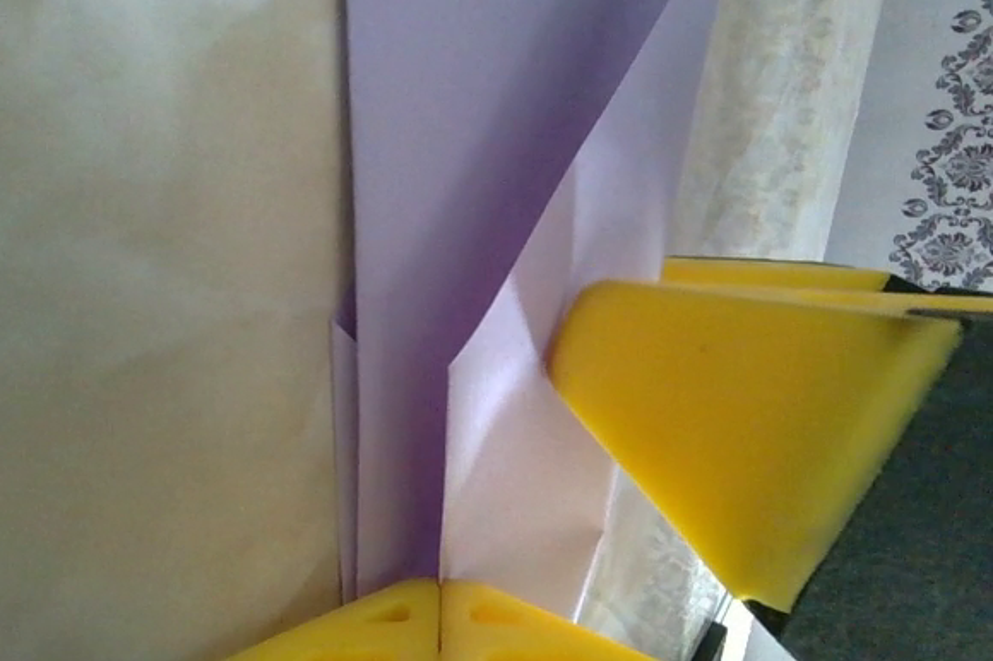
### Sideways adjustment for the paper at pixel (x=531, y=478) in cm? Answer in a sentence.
Measured left/right from the fingertips, the paper at pixel (x=531, y=478) sits 1.4cm right.

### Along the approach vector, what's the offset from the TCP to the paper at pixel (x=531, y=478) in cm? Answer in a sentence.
Counting only the direction the gripper points, the paper at pixel (x=531, y=478) is ahead of the jaw tips by 1.3cm.

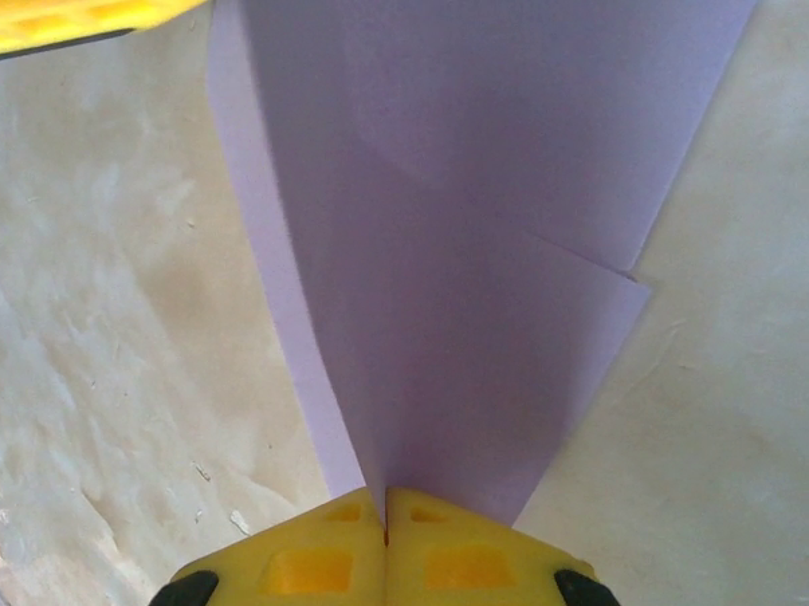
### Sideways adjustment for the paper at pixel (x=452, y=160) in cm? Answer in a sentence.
Measured left/right from the fingertips, the paper at pixel (x=452, y=160) sits 1.2cm right.

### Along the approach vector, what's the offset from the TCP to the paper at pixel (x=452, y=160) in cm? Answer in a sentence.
Counting only the direction the gripper points, the paper at pixel (x=452, y=160) is ahead of the jaw tips by 2.1cm.

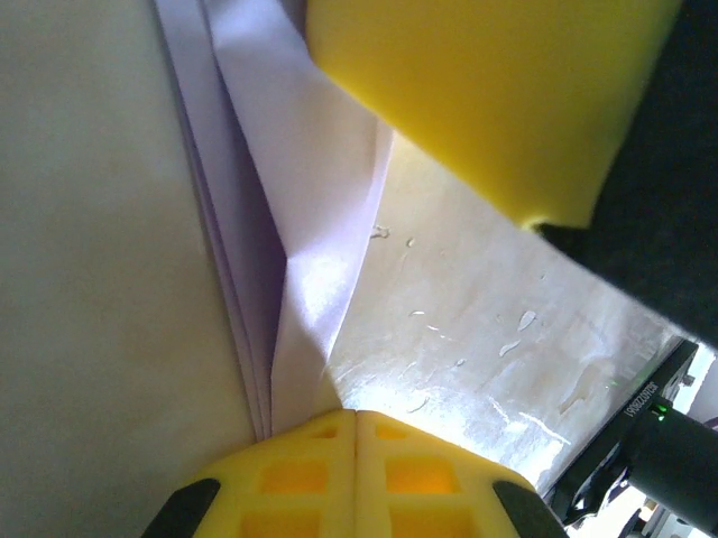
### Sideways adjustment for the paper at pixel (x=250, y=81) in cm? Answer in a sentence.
Measured left/right from the fingertips, the paper at pixel (x=250, y=81) sits 1.3cm left.

